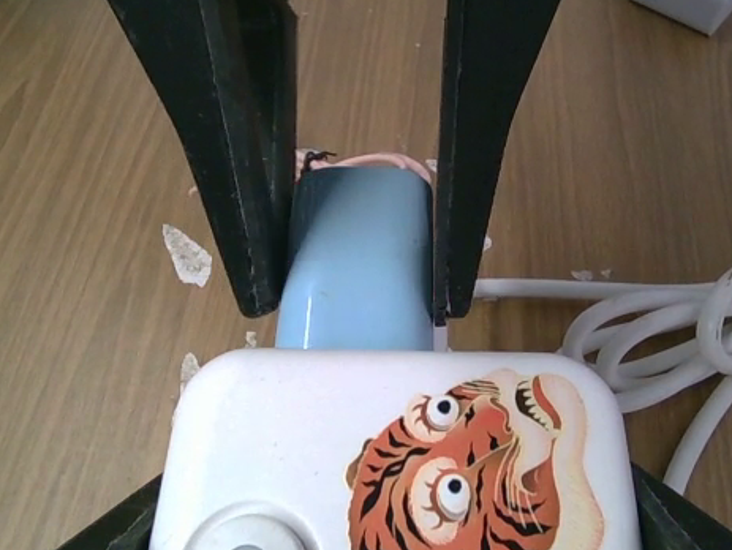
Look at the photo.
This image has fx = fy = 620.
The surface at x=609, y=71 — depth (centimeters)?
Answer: Looking through the camera, the surface at x=609, y=71 is about 31.4 cm away.
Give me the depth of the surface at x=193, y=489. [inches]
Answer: From the viewpoint of this photo, the surface at x=193, y=489 is 2.8 in away.
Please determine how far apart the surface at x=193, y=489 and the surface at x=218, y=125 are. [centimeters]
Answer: Measured point to point, the surface at x=193, y=489 and the surface at x=218, y=125 are 5.2 cm apart.
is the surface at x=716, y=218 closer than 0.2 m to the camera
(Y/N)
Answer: N.
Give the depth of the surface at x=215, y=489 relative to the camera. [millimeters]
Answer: The camera is separated from the surface at x=215, y=489 by 70 mm.
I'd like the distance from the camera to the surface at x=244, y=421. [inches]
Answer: From the viewpoint of this photo, the surface at x=244, y=421 is 2.9 in away.
